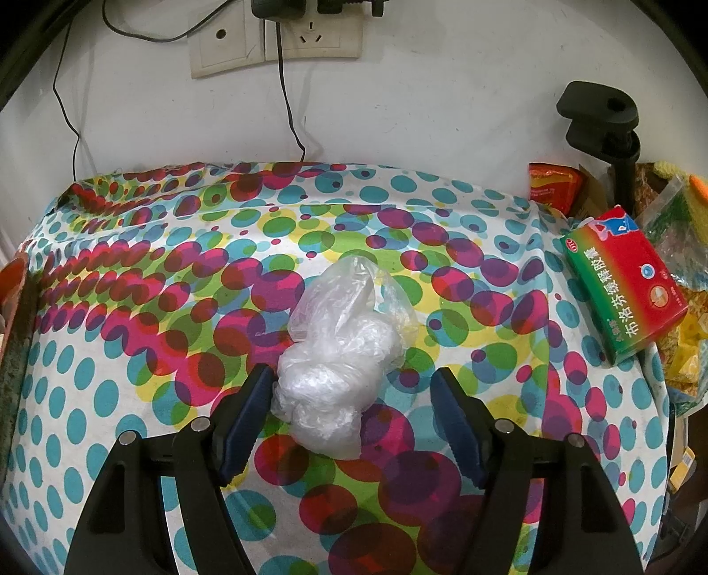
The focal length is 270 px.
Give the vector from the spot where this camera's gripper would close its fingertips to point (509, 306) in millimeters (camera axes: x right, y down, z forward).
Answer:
(93, -32, 16)

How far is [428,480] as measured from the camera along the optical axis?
94 mm

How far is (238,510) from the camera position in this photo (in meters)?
0.082

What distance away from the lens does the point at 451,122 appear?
0.675 feet

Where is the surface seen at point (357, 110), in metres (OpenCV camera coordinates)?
(0.004, -0.176, 0.210)

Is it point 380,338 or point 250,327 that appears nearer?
point 380,338

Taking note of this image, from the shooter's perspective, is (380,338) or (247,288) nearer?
(380,338)

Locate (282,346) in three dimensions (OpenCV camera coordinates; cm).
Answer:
(-3.5, 2.4, 13.3)

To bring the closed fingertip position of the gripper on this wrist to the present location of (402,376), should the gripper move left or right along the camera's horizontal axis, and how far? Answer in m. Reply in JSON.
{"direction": "right", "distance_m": 0.023}

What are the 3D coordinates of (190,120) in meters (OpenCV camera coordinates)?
(-0.179, -0.198, 0.213)

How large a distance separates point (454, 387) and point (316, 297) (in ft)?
0.211

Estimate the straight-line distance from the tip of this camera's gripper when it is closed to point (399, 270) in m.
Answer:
0.072

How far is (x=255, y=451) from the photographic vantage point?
100 mm

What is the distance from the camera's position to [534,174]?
224 mm

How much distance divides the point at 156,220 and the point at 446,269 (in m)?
0.258

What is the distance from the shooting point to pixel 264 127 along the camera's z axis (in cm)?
22.6

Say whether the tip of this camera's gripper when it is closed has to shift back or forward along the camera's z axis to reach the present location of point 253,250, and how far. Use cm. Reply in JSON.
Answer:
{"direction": "forward", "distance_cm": 4.6}

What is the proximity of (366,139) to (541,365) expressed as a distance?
240 millimetres

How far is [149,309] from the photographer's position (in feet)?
0.468

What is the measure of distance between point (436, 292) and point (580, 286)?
0.137 metres

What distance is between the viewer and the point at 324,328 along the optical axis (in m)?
0.103

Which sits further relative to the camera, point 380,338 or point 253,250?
point 253,250

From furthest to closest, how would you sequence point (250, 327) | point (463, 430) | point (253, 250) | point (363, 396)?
point (253, 250)
point (250, 327)
point (363, 396)
point (463, 430)

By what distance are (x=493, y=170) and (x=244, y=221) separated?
24.6 centimetres

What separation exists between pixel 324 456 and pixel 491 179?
0.948 feet

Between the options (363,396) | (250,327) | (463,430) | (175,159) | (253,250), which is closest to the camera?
(463,430)

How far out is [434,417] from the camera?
112mm
